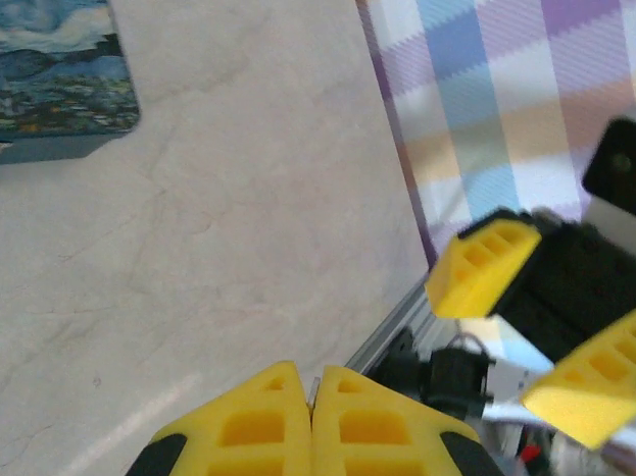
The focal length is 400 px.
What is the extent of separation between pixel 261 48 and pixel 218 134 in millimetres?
141

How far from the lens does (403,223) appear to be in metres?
0.710

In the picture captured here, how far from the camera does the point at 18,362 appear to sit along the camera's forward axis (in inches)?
9.96

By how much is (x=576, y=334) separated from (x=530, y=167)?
56.0 cm

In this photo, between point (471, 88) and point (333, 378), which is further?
point (471, 88)

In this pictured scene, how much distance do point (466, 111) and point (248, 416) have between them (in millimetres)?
739

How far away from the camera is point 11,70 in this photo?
0.205 meters

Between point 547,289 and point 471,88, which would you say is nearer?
point 547,289

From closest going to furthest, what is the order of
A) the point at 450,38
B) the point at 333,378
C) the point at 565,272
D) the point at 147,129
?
the point at 333,378
the point at 565,272
the point at 147,129
the point at 450,38

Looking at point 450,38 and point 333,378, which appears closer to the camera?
point 333,378

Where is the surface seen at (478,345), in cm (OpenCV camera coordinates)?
(33.7, 22.6, 84.7)

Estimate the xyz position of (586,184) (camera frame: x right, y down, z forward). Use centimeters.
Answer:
(12.5, -2.5, 18.8)

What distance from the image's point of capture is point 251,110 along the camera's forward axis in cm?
44.8

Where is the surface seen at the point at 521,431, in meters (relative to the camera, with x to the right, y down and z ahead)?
(0.555, 0.530, 1.097)

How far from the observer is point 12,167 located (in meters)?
0.263

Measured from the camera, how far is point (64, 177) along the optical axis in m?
0.287

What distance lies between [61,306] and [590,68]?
731mm

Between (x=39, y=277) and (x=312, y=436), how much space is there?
0.919ft

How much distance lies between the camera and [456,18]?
2.190 feet

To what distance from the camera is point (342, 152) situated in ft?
1.916

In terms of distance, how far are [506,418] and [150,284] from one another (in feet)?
1.386

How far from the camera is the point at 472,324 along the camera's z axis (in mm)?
842

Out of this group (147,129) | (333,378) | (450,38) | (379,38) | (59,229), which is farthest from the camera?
(379,38)
